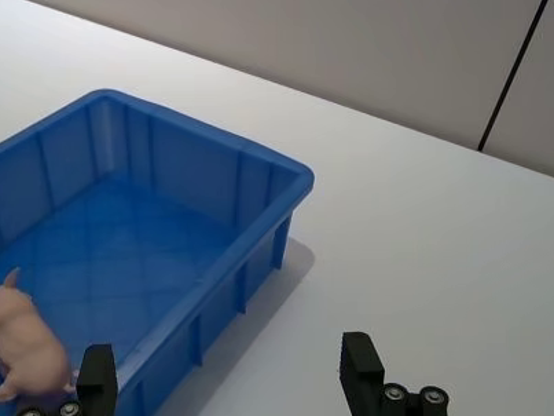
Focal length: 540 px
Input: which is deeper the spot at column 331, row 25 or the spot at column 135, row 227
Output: the spot at column 331, row 25
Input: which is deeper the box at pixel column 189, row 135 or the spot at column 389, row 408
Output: the box at pixel column 189, row 135
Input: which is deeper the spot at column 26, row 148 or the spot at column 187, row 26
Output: the spot at column 187, row 26
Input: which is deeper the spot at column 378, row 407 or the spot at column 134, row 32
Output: the spot at column 134, row 32
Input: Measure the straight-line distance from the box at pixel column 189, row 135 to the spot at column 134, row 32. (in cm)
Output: 33.9 cm
